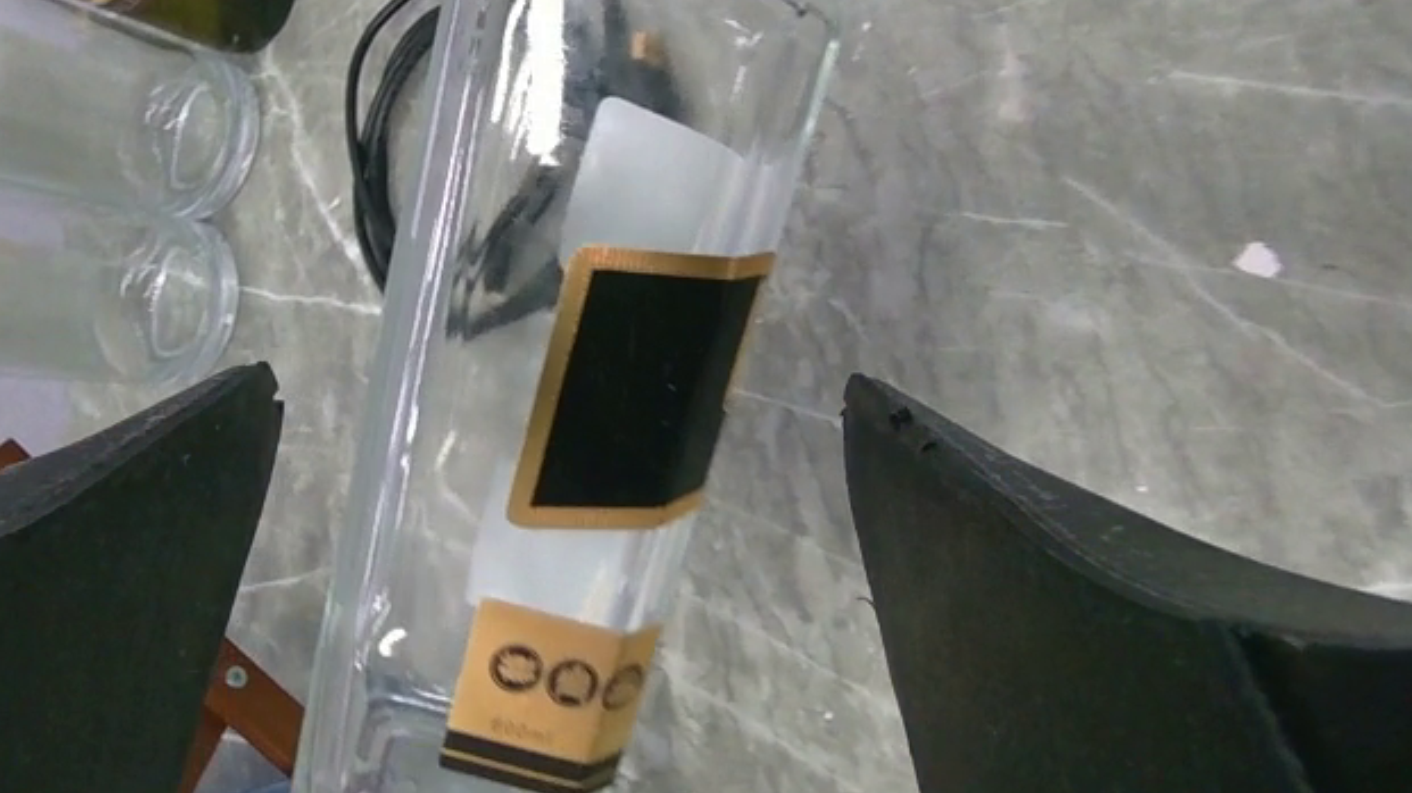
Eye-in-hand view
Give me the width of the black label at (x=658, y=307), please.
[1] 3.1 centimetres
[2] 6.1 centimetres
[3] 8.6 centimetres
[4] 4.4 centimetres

1

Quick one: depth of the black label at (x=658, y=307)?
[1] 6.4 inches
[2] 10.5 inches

1

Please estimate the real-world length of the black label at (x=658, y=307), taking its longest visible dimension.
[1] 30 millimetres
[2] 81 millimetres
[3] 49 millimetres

3

